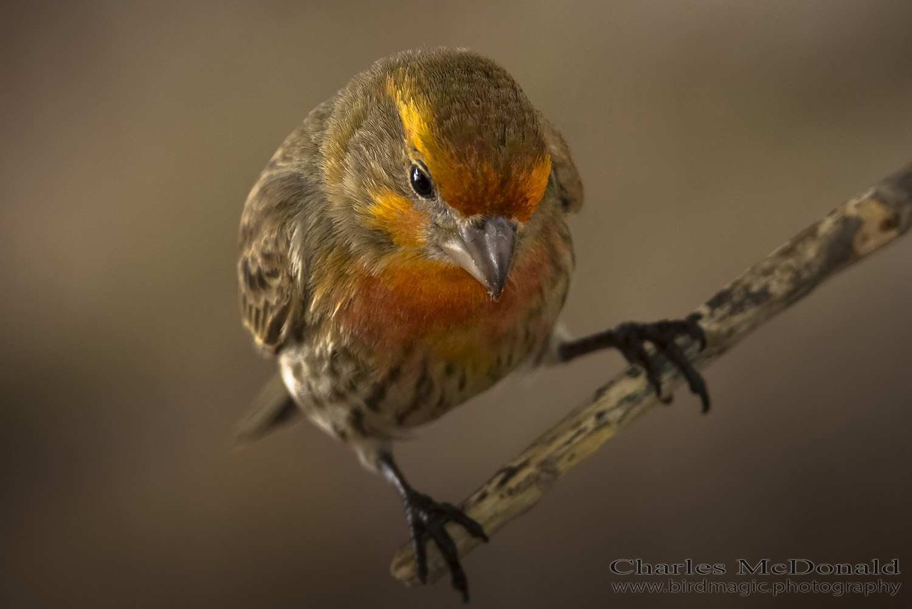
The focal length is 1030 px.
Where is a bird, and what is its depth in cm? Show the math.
Position in the image: (415, 262)
Endpoints: (419, 577), (452, 52)
Size in the image = √((452 − 419)² + (577 − 52)²) = 526 px
True size ≈ 7.0 cm
Distance from the camera = focal length × true size / size in the image = 1030 × 7.0 / 526 = 13.7 cm
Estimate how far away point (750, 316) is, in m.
0.139
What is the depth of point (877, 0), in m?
0.163
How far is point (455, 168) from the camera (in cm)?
11.5
